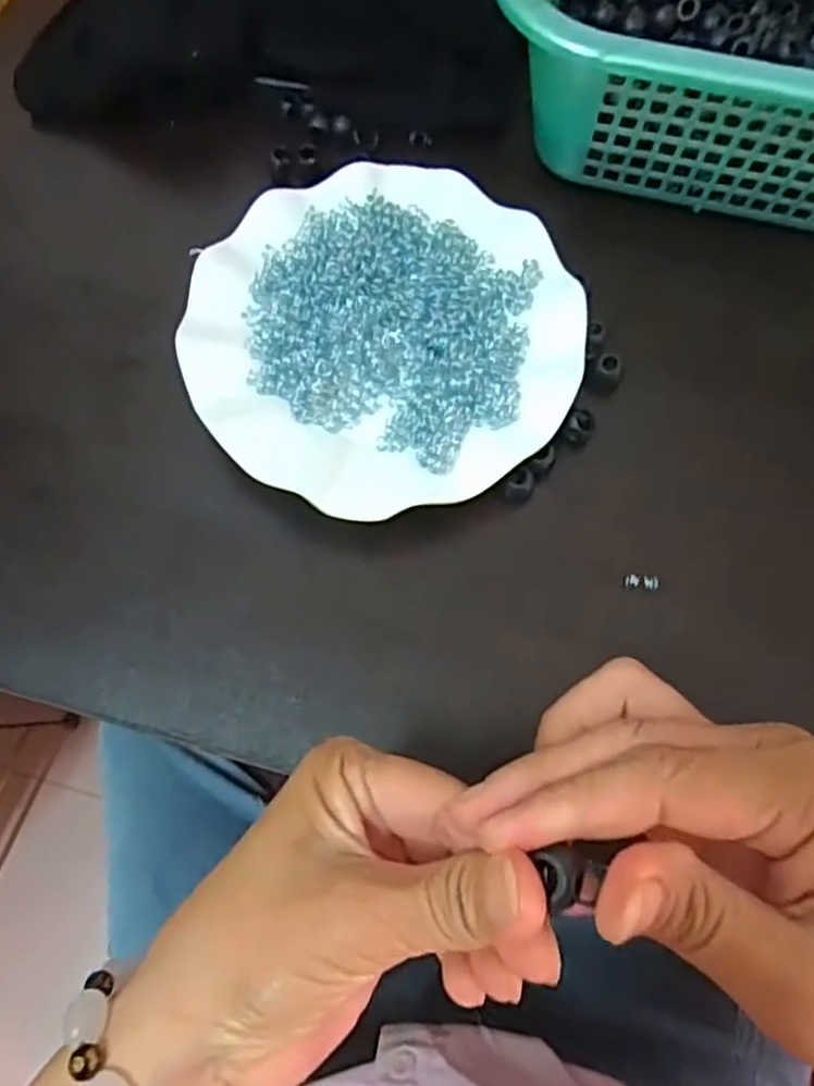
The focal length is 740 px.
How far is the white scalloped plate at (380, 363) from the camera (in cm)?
34.9
